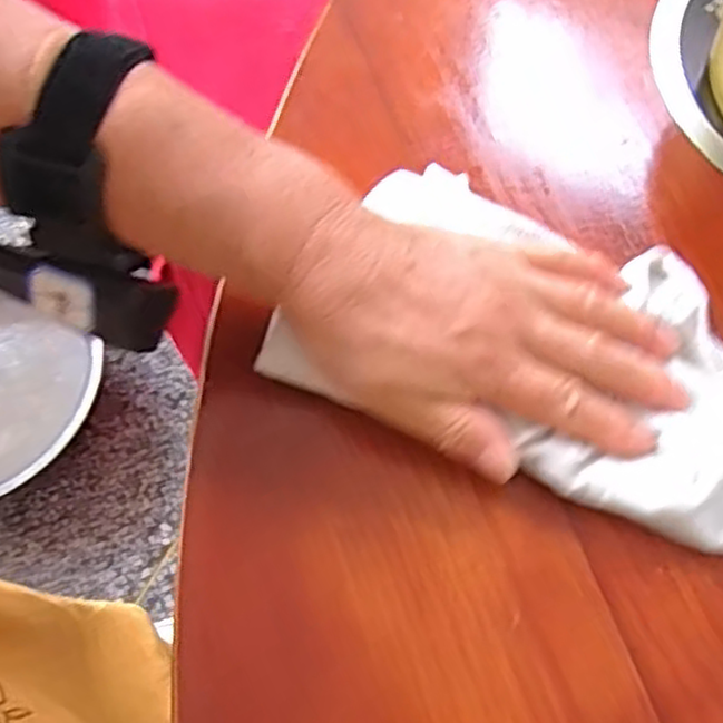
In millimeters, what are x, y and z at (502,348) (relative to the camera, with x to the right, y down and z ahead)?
(55, -4, 290)

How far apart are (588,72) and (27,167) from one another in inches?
10.72

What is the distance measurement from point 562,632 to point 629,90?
273mm

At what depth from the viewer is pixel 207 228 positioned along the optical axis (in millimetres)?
284

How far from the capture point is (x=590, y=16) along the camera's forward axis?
0.422m

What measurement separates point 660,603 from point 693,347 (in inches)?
4.23

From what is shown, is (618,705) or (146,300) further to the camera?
(146,300)

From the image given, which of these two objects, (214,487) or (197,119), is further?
(214,487)

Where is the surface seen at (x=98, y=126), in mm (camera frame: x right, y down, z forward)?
(-84, -76, 277)

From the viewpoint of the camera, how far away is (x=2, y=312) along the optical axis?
1219 millimetres

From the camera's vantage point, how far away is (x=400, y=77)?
407mm

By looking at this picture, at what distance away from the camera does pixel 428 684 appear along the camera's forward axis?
0.274 metres

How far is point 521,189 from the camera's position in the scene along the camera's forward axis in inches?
14.70

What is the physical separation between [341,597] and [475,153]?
22.0cm

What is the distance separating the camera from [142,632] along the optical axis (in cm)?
41.5

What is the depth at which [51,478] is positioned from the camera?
1153mm

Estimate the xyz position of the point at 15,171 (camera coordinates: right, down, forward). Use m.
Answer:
(-0.112, -0.062, 0.280)

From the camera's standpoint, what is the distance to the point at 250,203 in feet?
0.930

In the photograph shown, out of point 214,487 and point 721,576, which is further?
point 214,487

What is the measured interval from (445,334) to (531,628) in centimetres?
11.5
